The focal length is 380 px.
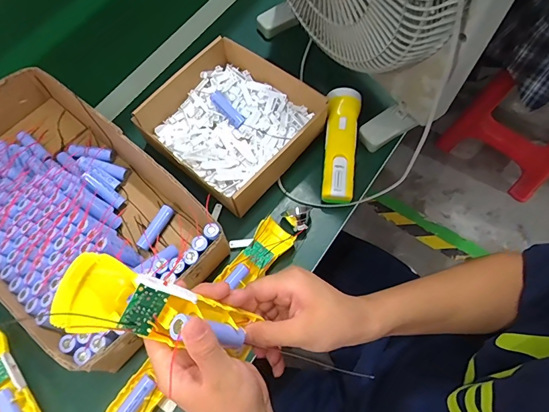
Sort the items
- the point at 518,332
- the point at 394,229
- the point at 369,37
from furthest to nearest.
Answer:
the point at 394,229 > the point at 369,37 > the point at 518,332

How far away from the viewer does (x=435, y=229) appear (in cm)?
135.4

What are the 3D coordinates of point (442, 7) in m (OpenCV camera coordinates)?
(0.159, -0.188, 0.361)

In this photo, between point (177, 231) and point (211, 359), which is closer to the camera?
point (211, 359)

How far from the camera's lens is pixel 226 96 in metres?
0.591

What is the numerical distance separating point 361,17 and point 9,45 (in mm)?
1059

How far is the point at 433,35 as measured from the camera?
1.301 ft

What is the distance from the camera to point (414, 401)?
0.440 meters

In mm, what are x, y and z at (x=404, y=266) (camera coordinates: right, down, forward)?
(239, 112, 700)

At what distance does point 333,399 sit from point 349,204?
0.285 meters

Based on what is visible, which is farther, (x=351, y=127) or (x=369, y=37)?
(x=351, y=127)

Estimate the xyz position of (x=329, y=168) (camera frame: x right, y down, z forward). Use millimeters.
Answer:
(77, -52, 531)

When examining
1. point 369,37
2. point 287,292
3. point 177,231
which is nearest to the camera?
point 287,292

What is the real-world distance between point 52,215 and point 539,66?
124.9cm

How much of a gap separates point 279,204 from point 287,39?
0.974ft

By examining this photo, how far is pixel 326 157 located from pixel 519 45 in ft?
2.832

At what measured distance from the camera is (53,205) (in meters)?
0.473

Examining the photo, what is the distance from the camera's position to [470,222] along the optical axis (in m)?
1.377

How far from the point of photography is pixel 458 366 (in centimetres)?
43.1

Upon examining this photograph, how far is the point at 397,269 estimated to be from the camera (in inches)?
26.68

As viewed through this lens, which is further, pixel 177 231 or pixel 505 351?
pixel 177 231

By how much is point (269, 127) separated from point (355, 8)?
0.197m

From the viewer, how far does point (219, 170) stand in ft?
1.767
